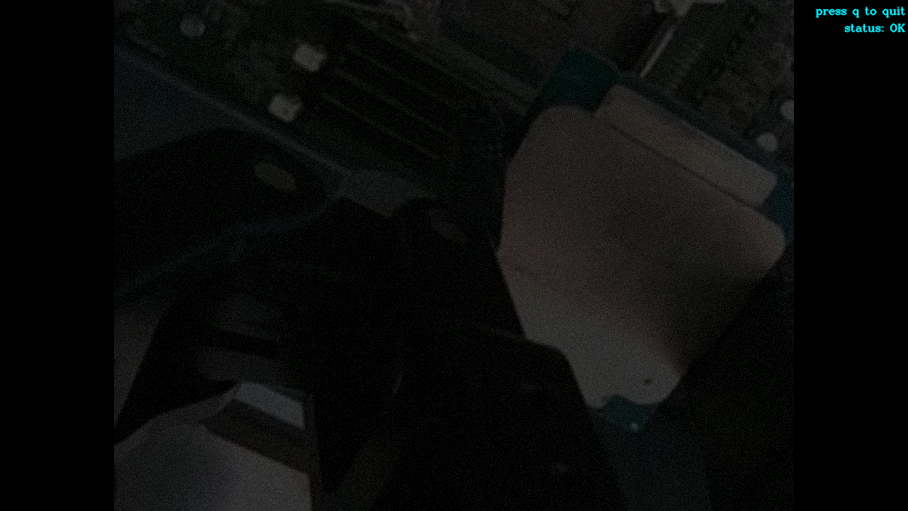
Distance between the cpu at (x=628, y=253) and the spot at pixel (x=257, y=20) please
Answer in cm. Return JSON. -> {"estimate_cm": 23.3}
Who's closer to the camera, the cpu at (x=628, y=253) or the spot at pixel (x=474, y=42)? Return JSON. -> {"estimate": "cpu at (x=628, y=253)"}
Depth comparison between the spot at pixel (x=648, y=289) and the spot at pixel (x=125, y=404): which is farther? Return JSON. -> {"estimate": "spot at pixel (x=648, y=289)"}
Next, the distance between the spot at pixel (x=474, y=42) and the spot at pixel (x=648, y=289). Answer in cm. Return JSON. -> {"estimate_cm": 20.7}
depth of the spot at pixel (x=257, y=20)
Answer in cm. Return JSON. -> {"estimate_cm": 34.2}
